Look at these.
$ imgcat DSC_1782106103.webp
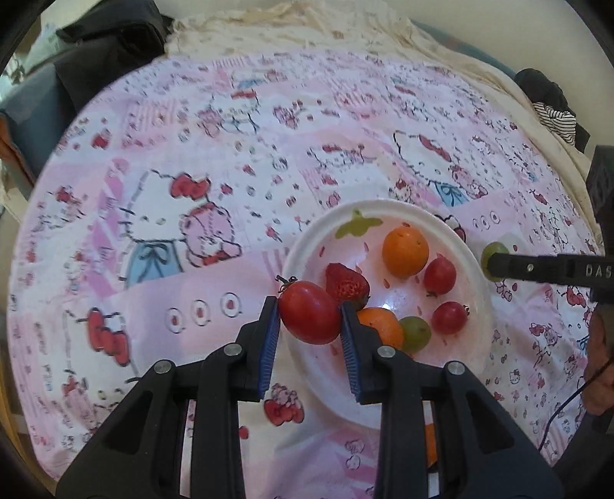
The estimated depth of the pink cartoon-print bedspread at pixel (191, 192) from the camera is 19.9 centimeters.
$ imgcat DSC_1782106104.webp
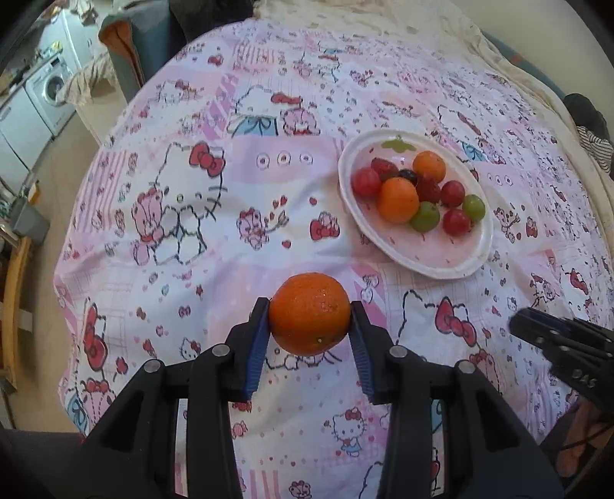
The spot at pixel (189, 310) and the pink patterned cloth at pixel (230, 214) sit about 9.8 centimeters from each other.
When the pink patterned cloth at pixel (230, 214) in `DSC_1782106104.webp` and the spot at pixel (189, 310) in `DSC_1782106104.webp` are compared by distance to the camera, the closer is the spot at pixel (189, 310) in `DSC_1782106104.webp`.
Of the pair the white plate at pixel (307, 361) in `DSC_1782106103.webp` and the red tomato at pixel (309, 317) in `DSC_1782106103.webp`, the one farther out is the white plate.
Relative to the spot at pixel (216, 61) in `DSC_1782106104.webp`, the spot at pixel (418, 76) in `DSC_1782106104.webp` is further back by 9.0 centimeters.
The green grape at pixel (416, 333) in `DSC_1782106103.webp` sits 15.4 centimeters from the camera.
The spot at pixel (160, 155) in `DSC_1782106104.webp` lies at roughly 20.5 centimeters from the camera.
